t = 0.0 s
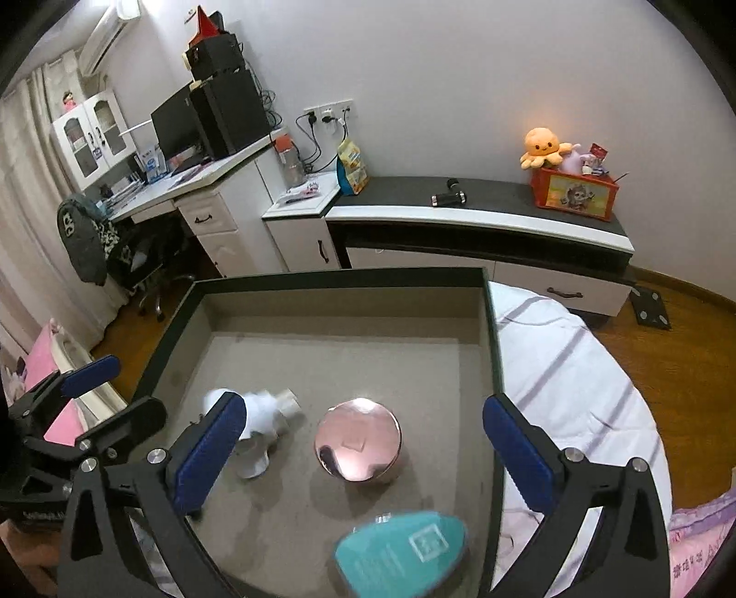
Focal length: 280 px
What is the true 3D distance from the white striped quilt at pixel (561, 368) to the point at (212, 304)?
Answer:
around 33.7 centimetres
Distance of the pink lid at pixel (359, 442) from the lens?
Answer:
around 13.6 centimetres
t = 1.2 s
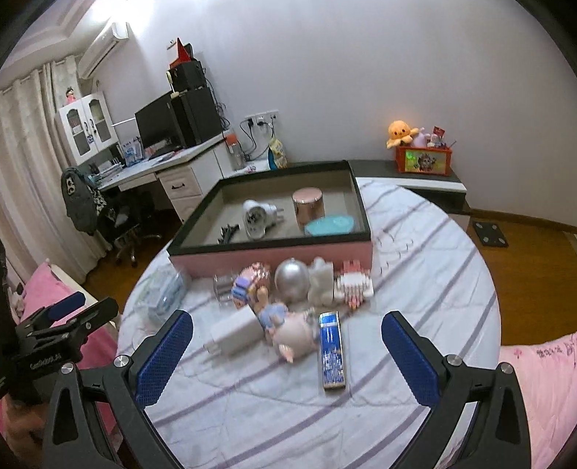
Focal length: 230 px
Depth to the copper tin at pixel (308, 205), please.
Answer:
around 32.9 centimetres
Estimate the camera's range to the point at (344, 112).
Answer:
around 123.3 centimetres
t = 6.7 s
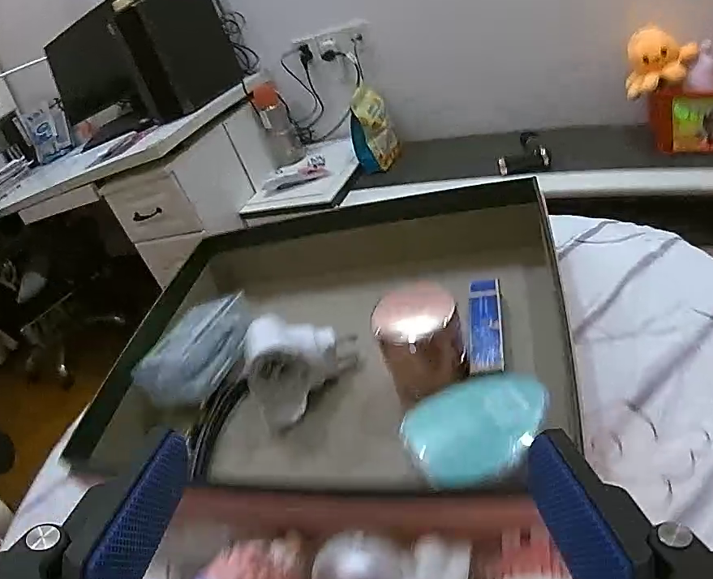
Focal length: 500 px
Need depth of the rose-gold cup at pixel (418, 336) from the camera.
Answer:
around 25.1 centimetres
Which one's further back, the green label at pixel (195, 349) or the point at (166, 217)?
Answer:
the point at (166, 217)
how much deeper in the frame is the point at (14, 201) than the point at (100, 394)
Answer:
around 122.5 centimetres
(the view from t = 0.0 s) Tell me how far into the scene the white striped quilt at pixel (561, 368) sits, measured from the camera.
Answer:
around 17.9 centimetres
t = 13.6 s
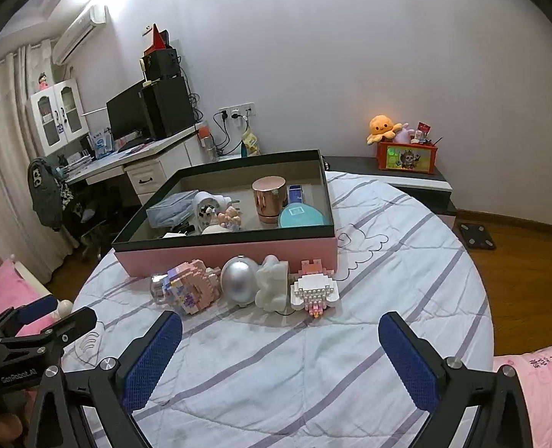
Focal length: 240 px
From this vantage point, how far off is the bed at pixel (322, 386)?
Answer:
around 14.2 centimetres
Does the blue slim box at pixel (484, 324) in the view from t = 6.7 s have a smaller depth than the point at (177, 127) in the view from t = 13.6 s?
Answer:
yep
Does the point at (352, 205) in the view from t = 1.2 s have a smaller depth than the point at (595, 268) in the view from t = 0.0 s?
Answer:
yep
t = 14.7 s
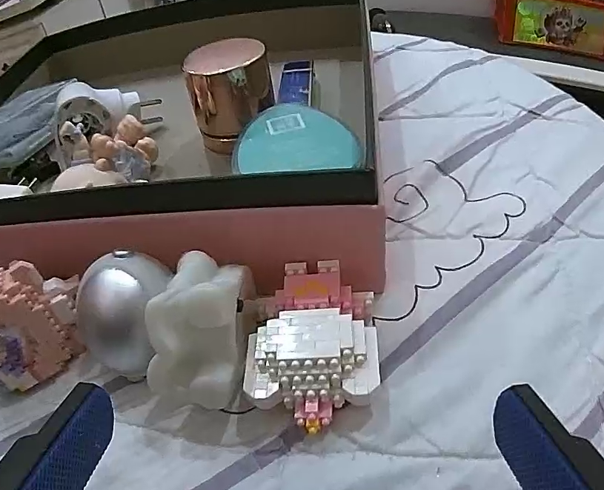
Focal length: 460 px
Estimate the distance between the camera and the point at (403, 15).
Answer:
around 118.5 centimetres
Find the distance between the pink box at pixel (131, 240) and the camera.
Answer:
around 16.5 centimetres
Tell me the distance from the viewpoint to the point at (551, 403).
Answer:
around 13.3 centimetres
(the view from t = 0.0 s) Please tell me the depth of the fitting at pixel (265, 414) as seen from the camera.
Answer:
around 17.4 centimetres
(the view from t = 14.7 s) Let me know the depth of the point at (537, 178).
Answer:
around 20.8 centimetres
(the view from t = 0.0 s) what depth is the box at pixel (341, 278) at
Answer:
around 22.8 centimetres
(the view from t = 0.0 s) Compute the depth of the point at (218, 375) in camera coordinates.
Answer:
around 24.6 centimetres
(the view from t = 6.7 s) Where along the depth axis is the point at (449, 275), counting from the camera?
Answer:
around 36.2 centimetres
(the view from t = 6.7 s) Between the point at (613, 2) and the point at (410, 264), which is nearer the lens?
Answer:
the point at (410, 264)
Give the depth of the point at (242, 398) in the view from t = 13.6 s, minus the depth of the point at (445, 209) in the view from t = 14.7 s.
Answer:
-6.0 centimetres
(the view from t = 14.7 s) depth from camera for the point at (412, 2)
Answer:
around 119.7 centimetres
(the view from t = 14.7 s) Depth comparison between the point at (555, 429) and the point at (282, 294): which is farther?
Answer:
the point at (282, 294)
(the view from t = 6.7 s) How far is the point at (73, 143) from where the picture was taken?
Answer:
around 190.7 centimetres
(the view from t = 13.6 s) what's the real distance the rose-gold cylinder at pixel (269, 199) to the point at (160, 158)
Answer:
around 106.7 centimetres
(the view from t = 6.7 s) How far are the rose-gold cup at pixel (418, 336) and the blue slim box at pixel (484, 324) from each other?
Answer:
around 5.9 centimetres
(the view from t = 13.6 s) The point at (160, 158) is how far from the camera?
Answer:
around 112.0 centimetres
